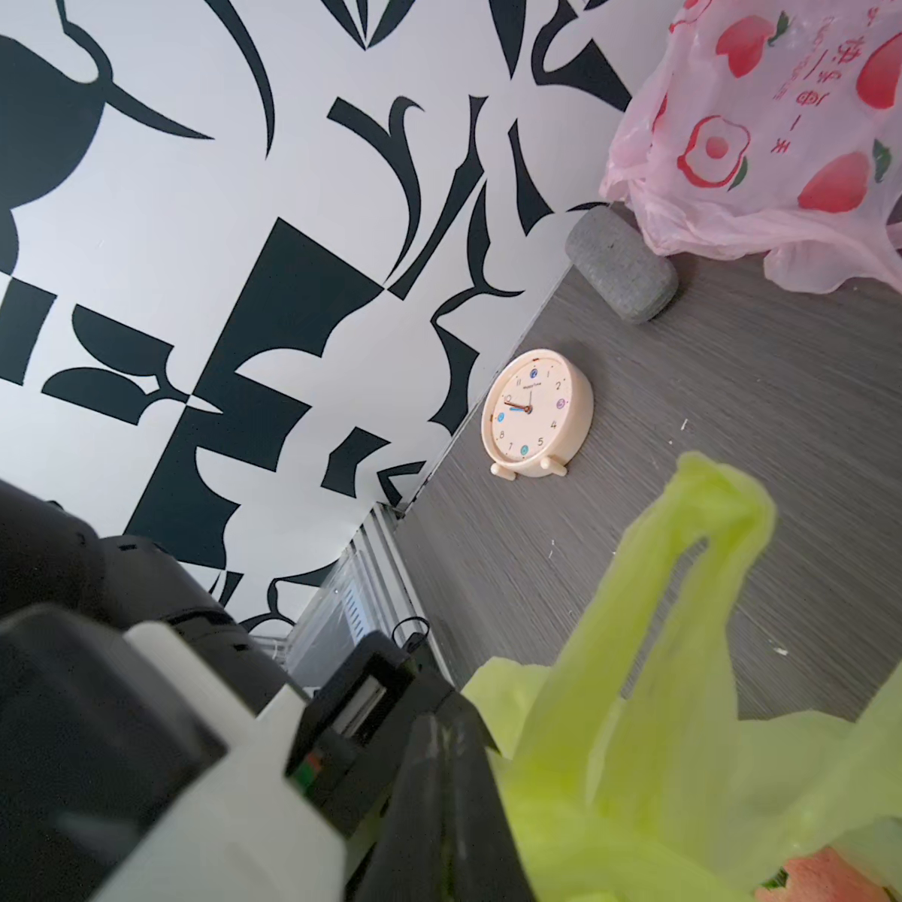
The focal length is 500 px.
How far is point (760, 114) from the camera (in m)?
0.426
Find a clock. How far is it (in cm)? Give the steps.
Pixel: (541, 396)
Opposite edges: (537, 349), (537, 476)
Size in the image = 476 - 349 = 127 px
True size ≈ 12.9 cm
Distance = focal length * true size / size in the image = 500 * 12.9 / 127 = 50.8 cm
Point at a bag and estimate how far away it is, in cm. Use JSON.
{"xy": [797, 107], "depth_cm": 40.8}
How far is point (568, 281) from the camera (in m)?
0.582
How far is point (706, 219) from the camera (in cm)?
41.9
